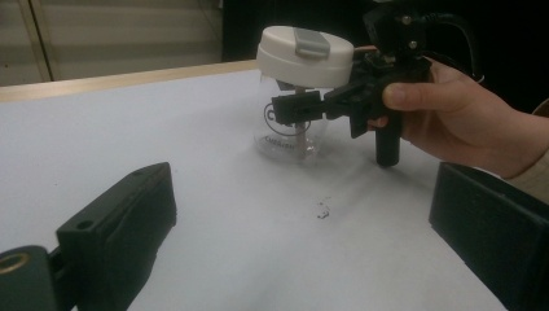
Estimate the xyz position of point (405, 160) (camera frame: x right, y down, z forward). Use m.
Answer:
(0.155, 0.006, 0.327)

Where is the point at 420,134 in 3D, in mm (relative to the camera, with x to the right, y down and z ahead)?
(138, -20, 262)

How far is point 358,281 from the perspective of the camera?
18.1 centimetres

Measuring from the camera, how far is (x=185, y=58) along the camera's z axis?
1700 millimetres

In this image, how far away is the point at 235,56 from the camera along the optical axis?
4.947ft

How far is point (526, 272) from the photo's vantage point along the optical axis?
6.4 cm

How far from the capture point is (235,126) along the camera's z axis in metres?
0.326

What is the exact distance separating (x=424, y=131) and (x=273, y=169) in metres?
0.144

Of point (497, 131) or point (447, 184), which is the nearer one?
point (447, 184)

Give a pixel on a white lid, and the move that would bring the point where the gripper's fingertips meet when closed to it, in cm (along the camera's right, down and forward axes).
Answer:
[304,55], offset (1.3, -8.1, 9.6)

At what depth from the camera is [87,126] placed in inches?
11.00

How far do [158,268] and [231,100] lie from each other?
26.4 centimetres

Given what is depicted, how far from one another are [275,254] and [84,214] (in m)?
0.144

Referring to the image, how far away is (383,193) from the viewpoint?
26.6 cm

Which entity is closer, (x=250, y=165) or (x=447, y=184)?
(x=447, y=184)

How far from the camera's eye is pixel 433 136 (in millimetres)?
257

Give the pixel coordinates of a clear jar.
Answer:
(288, 139)

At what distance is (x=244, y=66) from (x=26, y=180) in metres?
0.456

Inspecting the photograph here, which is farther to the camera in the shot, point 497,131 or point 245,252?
point 497,131
